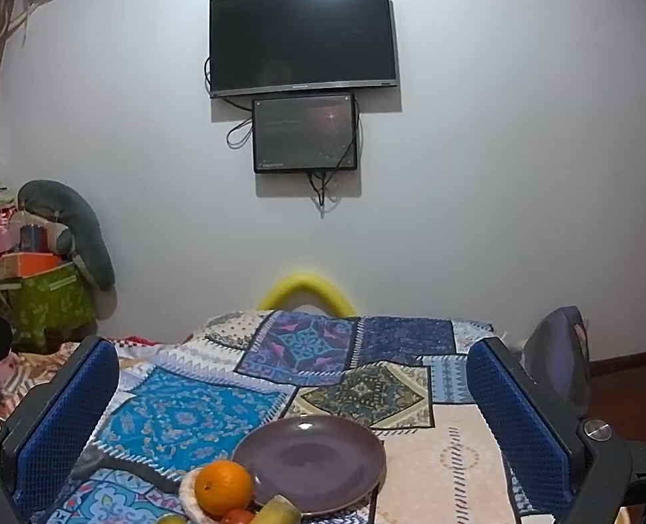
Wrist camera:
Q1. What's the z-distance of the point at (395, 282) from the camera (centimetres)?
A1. 163.4

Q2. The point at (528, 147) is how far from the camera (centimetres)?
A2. 147.3

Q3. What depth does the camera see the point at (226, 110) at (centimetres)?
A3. 155.6

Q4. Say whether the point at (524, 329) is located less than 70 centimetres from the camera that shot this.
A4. No

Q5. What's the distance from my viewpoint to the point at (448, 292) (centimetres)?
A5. 162.2

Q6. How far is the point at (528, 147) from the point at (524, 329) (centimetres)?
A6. 76.1

